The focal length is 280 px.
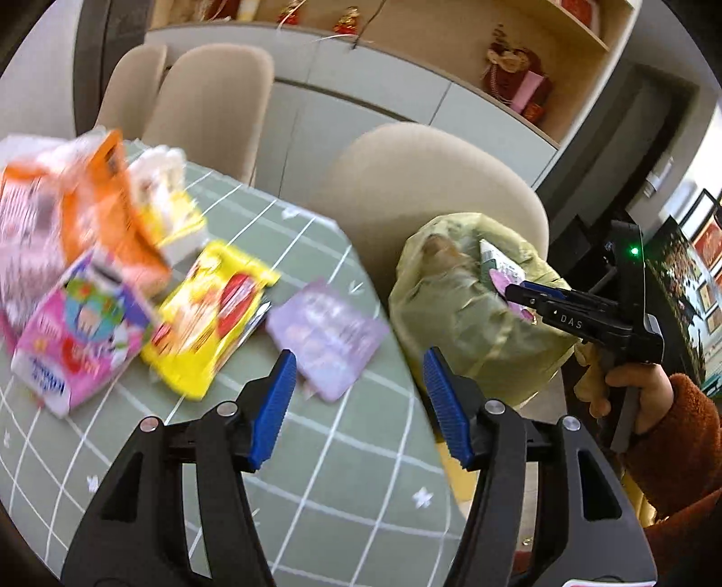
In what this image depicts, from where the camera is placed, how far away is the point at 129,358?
0.12m

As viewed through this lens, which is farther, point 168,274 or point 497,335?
point 497,335

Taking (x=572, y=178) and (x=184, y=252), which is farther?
(x=572, y=178)

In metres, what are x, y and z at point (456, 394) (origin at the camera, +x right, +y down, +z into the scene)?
(0.033, 0.035, 0.084)

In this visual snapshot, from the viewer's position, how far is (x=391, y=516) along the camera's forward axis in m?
0.13

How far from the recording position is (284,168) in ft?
3.11

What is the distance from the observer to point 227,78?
54.4cm

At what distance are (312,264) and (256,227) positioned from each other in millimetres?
68

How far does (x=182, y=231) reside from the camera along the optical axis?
0.19 metres

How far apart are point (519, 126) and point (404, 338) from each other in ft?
2.71

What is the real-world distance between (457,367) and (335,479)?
142 millimetres

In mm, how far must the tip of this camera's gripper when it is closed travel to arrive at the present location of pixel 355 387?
66

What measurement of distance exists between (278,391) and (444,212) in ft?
1.03

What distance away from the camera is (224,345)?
0.15 metres

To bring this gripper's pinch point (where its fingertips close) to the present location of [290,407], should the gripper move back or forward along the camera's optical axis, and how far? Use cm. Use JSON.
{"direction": "forward", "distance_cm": 3.4}

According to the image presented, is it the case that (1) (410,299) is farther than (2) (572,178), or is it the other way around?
(2) (572,178)

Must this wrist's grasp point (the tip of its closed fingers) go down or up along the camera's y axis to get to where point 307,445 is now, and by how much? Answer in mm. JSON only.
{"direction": "down", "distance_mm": 63}

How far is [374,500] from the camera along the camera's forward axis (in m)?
0.14

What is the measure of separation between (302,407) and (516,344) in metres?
0.17

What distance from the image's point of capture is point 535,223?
354 millimetres

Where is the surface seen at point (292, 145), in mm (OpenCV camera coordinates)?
(-236, -508, 877)

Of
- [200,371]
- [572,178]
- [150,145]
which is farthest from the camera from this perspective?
[572,178]

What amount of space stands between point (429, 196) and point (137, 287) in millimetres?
314

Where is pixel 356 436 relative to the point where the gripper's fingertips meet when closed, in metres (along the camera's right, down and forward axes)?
(-0.001, 0.063, 0.034)

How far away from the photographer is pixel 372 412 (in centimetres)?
17.8

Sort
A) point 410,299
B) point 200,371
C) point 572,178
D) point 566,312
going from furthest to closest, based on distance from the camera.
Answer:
point 572,178, point 410,299, point 566,312, point 200,371

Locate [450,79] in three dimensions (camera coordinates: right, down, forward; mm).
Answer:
(272, -615, 615)
